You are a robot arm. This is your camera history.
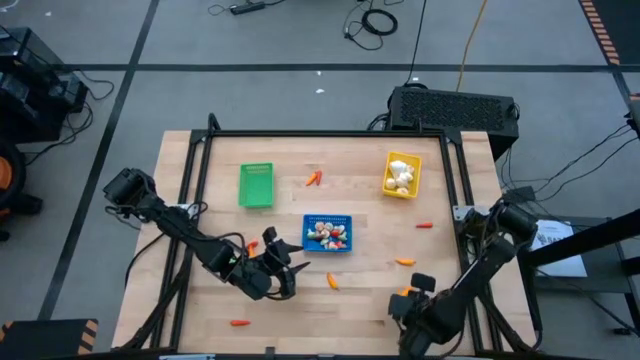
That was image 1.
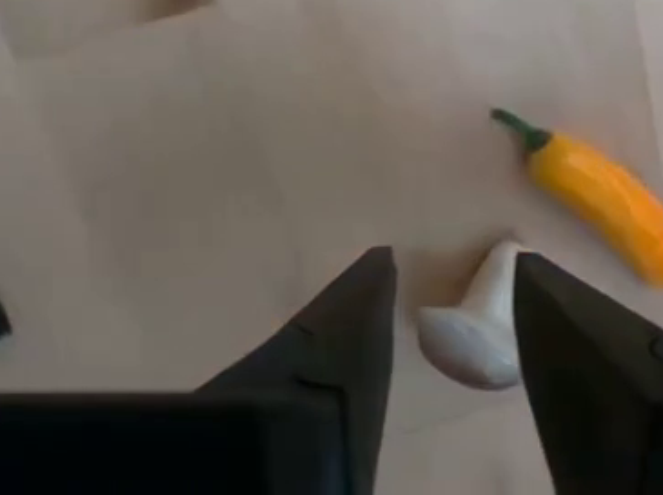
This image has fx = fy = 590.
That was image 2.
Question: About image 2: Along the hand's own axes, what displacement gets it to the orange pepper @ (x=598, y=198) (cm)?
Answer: 3.5 centimeters right, then 0.1 centimeters up, then 3.3 centimeters forward

